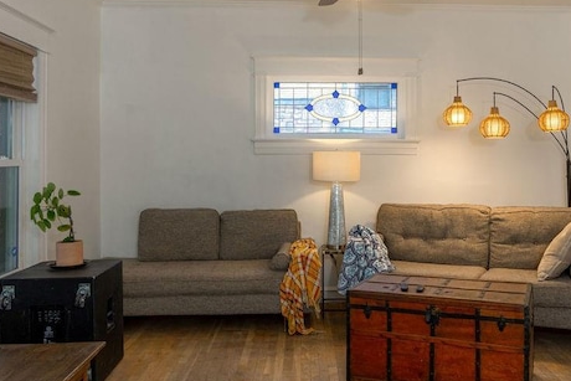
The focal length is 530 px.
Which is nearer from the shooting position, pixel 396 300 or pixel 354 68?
pixel 396 300

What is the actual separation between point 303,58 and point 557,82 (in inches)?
93.6

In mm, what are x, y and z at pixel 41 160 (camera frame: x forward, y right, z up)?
(3739, -1659, 204)

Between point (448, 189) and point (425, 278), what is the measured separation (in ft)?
5.69

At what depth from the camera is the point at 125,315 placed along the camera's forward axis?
4006 mm

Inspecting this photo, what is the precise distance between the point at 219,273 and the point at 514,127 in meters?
2.98

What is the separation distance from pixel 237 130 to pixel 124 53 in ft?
3.96

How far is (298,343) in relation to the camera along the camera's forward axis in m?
3.73

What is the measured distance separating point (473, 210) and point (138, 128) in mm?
2999

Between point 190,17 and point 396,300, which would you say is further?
point 190,17

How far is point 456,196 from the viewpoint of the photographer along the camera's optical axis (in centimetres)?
478

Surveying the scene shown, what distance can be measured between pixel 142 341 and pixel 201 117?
1995 millimetres

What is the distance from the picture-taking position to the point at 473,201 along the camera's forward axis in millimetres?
4784

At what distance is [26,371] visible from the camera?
2.29 m

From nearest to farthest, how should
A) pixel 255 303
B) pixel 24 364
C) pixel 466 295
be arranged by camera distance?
pixel 24 364
pixel 466 295
pixel 255 303

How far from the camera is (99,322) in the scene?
10.1 feet

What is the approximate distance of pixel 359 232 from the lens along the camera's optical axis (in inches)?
163

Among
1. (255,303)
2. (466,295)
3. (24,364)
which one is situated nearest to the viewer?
(24,364)

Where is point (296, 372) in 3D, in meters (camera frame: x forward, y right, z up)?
(3.21, 0.07, -1.10)

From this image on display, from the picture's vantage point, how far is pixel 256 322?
4.27 m

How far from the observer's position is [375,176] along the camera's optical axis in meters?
4.79

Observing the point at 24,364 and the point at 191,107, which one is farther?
the point at 191,107

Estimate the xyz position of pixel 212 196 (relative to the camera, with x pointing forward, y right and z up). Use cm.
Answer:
(482, -65, -6)
